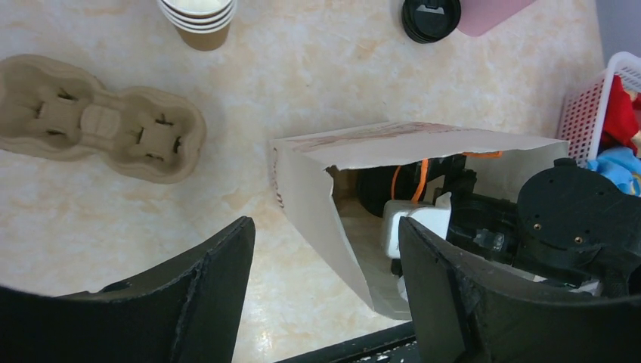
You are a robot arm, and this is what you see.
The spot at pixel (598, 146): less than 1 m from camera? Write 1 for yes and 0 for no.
1

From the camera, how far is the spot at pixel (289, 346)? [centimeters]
48.0

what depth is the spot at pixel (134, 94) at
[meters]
0.372

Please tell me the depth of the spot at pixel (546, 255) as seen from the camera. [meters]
0.220

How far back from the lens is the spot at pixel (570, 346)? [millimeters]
50

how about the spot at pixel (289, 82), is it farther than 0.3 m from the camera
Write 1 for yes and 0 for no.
1

